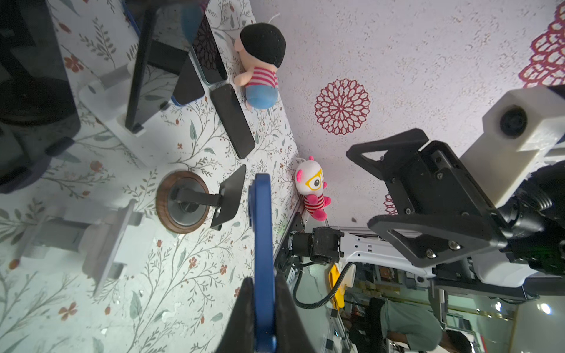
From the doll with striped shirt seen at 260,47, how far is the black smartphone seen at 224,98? The Euclidean distance from the doll with striped shirt seen at 260,47 to the black smartphone seen at 224,98 measures 137 millimetres.
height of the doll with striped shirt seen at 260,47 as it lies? The doll with striped shirt seen at 260,47 rises 99 millimetres from the table.
